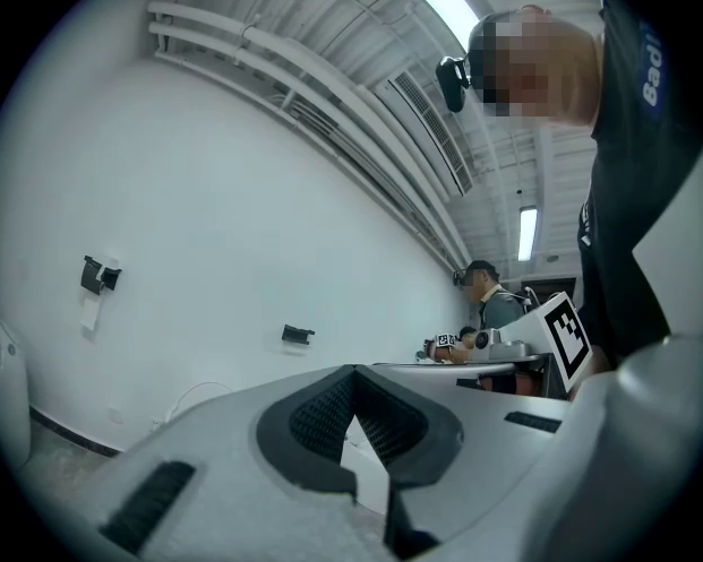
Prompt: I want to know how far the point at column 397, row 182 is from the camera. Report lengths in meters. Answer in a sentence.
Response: Relative to the camera, the point at column 397, row 182 sits at a depth of 1.437 meters.

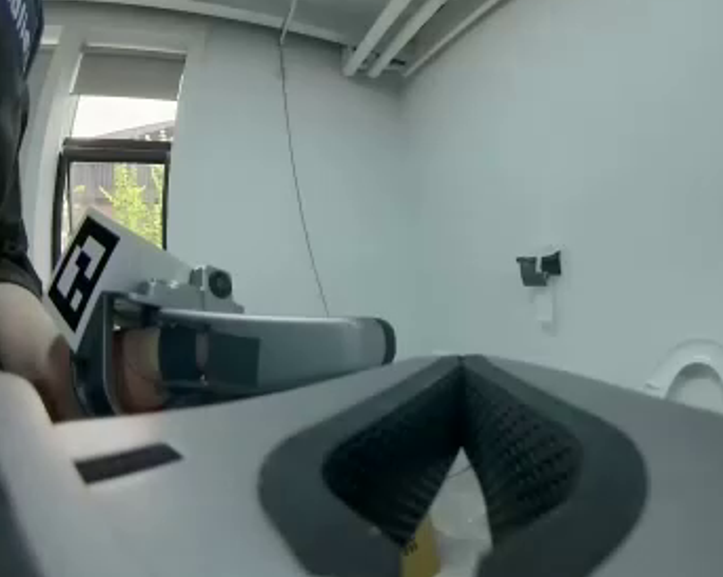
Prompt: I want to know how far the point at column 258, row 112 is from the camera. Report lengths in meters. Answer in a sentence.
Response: Relative to the camera, the point at column 258, row 112 sits at a depth of 1.862 meters.

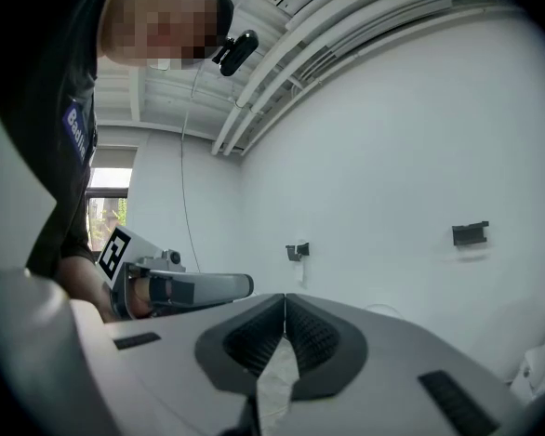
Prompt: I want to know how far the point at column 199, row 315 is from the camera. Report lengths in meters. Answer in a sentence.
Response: Relative to the camera, the point at column 199, row 315 sits at a depth of 0.064 meters.

